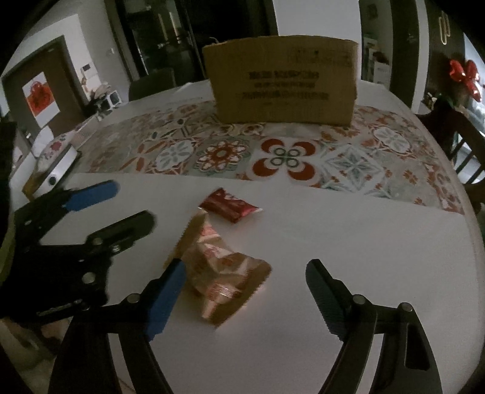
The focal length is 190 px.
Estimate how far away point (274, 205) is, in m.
0.185
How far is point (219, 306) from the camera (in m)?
0.123
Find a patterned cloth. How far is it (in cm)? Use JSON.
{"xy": [379, 156], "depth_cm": 20.5}
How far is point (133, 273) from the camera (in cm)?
16.2
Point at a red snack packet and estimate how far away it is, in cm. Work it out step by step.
Pixel: (221, 203)
Edge pixels: (225, 218), (236, 197)
Size in pixels = √((236 − 225)² + (218 − 197)²) = 24 px
Real size ≈ 2.2 cm
Distance = focal length × real size / size in pixels = 190 × 2.2 / 24 = 17.4 cm
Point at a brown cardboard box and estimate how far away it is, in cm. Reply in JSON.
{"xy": [273, 78], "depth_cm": 22.1}
